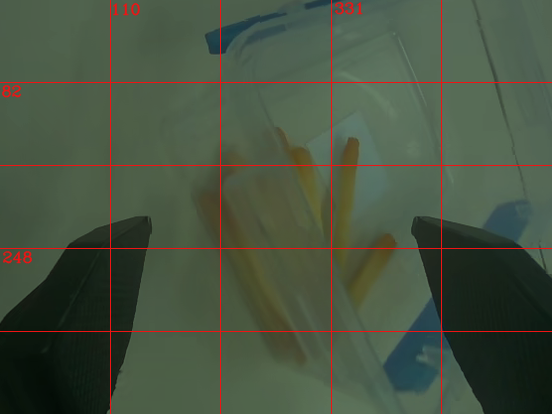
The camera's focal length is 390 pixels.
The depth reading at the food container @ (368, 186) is 20.3 cm.
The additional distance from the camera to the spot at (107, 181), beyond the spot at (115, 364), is 5.2 cm.
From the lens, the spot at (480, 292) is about 7.6 cm away.
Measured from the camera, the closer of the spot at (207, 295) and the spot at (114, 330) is the spot at (114, 330).
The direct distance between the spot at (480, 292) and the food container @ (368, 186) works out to 13.0 cm.
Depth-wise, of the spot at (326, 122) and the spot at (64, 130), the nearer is the spot at (64, 130).
